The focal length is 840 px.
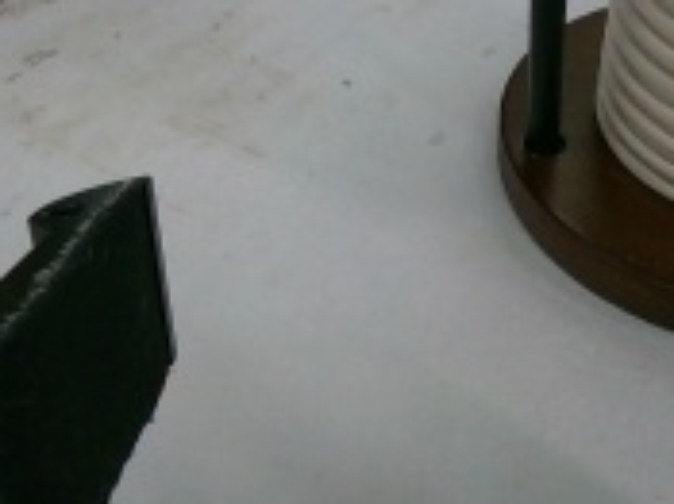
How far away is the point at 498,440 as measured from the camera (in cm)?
13.6

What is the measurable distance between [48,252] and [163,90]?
138mm

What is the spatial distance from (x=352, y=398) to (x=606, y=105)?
0.077m

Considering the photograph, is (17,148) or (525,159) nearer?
(525,159)

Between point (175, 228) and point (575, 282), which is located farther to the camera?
point (175, 228)

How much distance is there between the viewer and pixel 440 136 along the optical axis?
19.2 cm

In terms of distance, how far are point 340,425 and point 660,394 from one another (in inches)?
2.17

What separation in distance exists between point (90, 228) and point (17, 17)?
0.184 meters

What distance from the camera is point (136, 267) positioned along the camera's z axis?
0.095m

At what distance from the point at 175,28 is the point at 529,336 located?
0.453ft

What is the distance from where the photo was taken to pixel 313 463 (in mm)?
137

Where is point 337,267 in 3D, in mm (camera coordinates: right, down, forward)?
(0, 3, 167)

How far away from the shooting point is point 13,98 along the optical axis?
0.218 m

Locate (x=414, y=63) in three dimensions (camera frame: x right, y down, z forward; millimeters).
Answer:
(20, -48, 214)

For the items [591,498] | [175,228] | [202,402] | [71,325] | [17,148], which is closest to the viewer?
[71,325]

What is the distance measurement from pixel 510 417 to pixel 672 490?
0.093 ft

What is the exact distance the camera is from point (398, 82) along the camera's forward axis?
0.209m

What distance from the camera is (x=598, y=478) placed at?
0.129 m

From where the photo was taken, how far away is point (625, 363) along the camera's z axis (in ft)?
0.473

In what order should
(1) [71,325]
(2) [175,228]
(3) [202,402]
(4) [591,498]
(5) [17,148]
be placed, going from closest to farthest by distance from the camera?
(1) [71,325] < (4) [591,498] < (3) [202,402] < (2) [175,228] < (5) [17,148]

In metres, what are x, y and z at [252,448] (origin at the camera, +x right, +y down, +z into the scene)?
(-0.014, 0.033, 0.140)

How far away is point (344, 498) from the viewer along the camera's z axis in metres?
0.132
